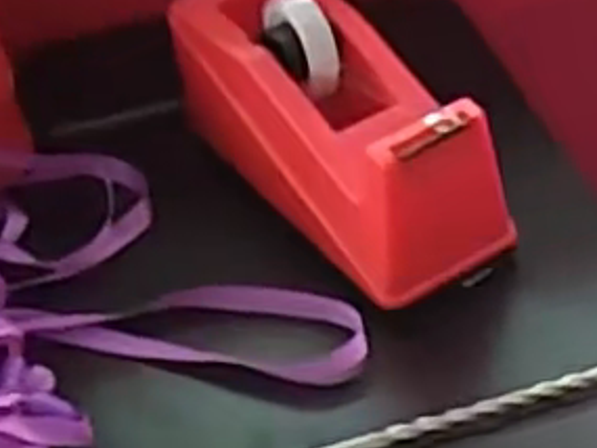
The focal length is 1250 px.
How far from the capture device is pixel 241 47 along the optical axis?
1.580ft

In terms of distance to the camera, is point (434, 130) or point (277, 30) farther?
point (277, 30)

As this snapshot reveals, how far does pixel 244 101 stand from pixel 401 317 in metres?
0.10

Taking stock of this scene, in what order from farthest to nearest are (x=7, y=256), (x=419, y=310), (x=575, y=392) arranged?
1. (x=7, y=256)
2. (x=419, y=310)
3. (x=575, y=392)

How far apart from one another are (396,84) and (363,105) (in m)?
0.02

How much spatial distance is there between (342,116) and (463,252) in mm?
77

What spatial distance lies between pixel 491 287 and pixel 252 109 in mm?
113

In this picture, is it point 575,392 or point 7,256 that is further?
point 7,256

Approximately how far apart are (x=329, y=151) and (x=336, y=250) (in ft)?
0.12

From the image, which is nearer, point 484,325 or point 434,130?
point 434,130

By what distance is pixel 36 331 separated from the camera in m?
0.46

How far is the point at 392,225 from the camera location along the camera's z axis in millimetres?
430

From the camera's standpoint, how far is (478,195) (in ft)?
1.44

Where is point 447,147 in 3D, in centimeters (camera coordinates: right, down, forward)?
(5.1, -2.6, 42.4)

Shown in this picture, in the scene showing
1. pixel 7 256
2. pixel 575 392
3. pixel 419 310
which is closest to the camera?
pixel 575 392

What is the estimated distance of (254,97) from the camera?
1.558 ft

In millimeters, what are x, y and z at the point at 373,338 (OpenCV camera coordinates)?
(27, 41, 442)

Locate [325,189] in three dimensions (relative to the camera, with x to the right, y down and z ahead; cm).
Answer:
(1.0, -1.3, 45.8)

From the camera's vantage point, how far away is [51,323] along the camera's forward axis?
0.46 meters

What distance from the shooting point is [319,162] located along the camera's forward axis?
17.87 inches

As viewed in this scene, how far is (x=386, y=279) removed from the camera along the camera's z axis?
0.44 m

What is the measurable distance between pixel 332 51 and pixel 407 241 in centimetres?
8.4

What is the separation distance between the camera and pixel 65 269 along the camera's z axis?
19.73 inches
